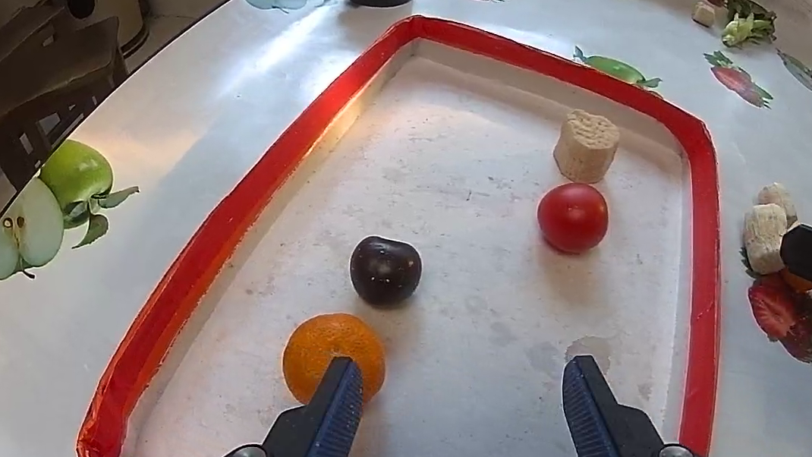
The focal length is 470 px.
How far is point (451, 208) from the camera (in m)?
0.223
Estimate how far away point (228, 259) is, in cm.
18.3
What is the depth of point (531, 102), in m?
0.284
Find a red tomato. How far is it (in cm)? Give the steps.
Pixel: (571, 215)
Opposite edges: (537, 218), (608, 218)
Size in pixels = 608 − 537 = 71 px
Real size ≈ 3.2 cm
Distance from the camera = focal length × real size / size in pixels = 470 × 3.2 / 71 = 21.2 cm
